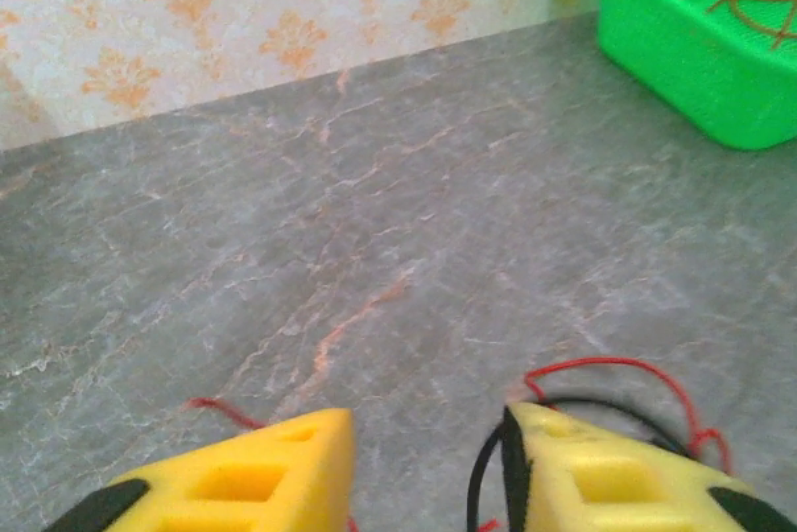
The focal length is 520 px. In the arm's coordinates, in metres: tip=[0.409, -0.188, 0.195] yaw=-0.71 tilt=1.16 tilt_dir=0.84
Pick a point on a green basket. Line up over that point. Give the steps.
Green basket: at (752, 93)
Where the gripper would land: below the picture
Gap right in the picture ~ 0.234 m
Gap up in the picture ~ 0.277 m
Picture right, in the arm's axes = (cos(yaw), sin(yaw)) = (cos(-0.71), sin(-0.71)) = (0.758, -0.652)
Picture up, in the arm's axes = (-sin(yaw), cos(yaw)) = (0.652, 0.758)
Move = gap right * picture right + gap up * picture up = 0.234 * (0.758, -0.652) + 0.277 * (0.652, 0.758) = (0.358, 0.057) m
New position = tip + move = (0.409, -0.188) + (0.358, 0.057) = (0.767, -0.131) m
Length of the move = sqrt(0.358**2 + 0.057**2) = 0.363 m
Already lined up (within 0.02 m)? 0.363 >= 0.02, so no
